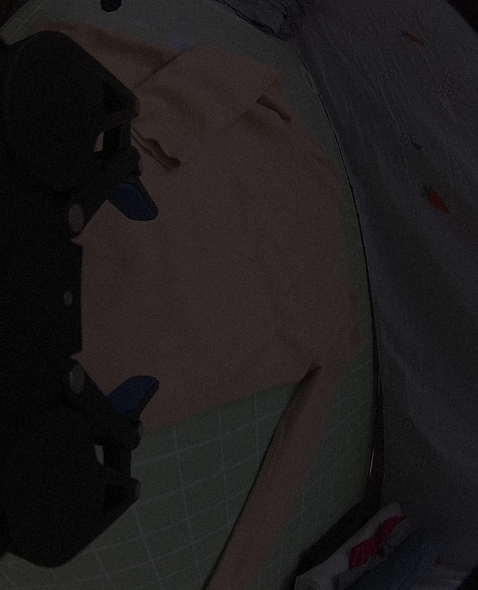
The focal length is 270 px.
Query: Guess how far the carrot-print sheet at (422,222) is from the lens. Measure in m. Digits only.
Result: 0.410
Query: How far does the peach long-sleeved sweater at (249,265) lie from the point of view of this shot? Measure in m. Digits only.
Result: 0.264
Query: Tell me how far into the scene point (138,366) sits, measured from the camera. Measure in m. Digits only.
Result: 0.183
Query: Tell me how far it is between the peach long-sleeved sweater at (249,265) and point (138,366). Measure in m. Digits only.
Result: 0.142
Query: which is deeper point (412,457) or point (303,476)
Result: point (412,457)
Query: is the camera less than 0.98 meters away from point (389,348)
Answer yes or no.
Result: Yes.
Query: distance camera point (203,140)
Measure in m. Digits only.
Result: 0.238
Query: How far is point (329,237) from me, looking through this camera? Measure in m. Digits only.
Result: 0.388
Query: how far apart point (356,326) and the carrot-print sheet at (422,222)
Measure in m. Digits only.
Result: 0.261
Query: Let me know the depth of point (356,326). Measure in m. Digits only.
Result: 0.401
